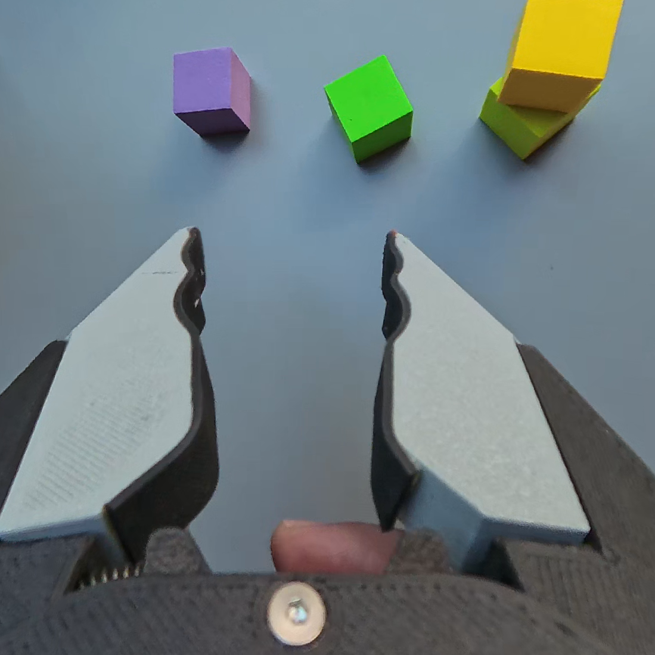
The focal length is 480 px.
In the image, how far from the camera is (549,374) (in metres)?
0.090

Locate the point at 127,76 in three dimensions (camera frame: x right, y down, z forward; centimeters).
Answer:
(-9.7, -12.2, 21.2)

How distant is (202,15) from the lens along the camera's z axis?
0.206 m

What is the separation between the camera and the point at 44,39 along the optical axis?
0.715 feet

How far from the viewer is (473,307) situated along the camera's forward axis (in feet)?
0.345

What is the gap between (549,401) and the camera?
85 millimetres

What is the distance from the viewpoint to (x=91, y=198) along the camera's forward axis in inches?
8.57

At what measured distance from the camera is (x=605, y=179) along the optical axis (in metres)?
0.185

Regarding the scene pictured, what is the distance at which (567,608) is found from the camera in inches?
2.34

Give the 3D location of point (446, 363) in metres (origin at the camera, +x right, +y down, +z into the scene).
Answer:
(0.021, 0.006, 0.090)

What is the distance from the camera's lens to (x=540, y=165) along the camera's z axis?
0.188 m

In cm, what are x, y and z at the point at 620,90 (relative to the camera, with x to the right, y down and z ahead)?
(11.0, -9.2, 18.3)
